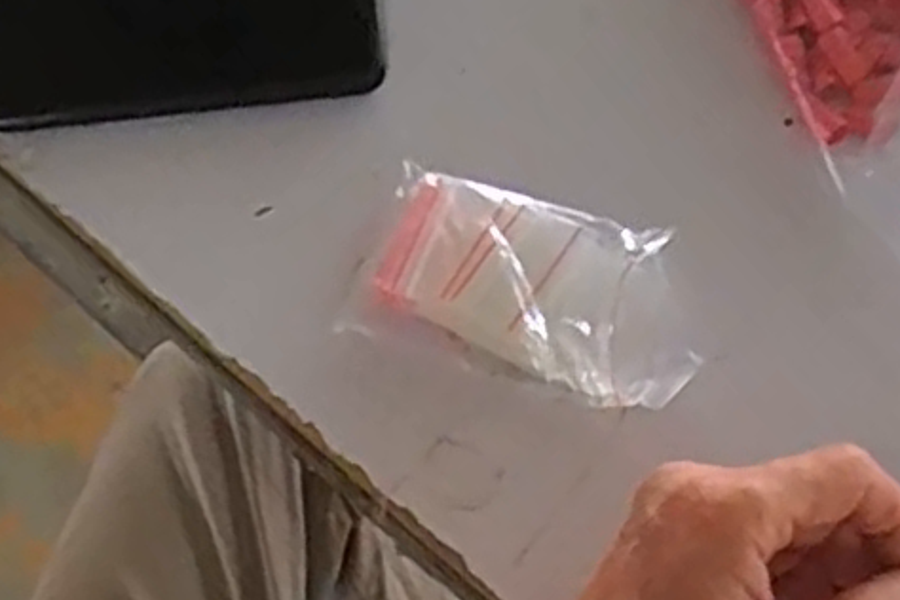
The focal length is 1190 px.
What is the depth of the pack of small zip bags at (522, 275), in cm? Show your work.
Endpoints: (370, 260), (700, 366)
Real span ≈ 12.4 cm
Span in pixels = √((700 − 370)² + (366 − 260)²) = 347 px
Depth = focal length × real span ÷ span in pixels = 1190 × 12.4 ÷ 347 = 42.5 cm
